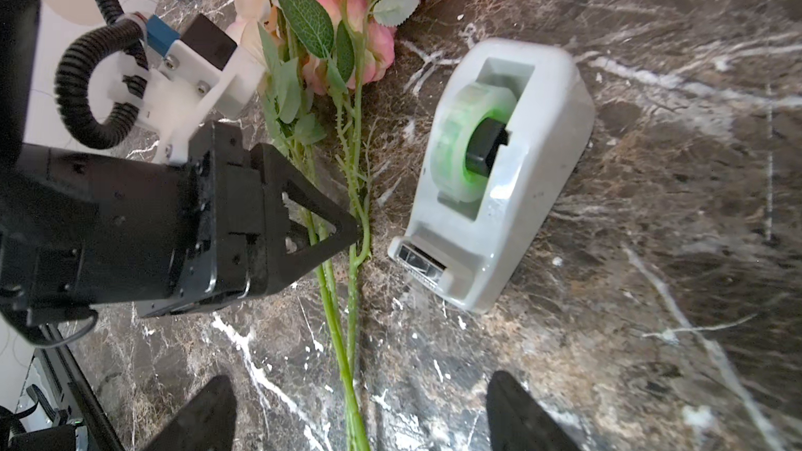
Prompt: Along the gripper's pointing direction, how far is the fingertip plane from the tape @ (453, 155)?
Response: 0.076m

Prompt: For this image, determine the depth of the bouquets @ (338, 44).
Response: 0.217m

Prompt: how far left-right is the bouquets @ (338, 44) relative to the hand
Response: Left 0.015m

Prompt: can u tell if the tape @ (453, 155) is left or right of gripper
Response: Right

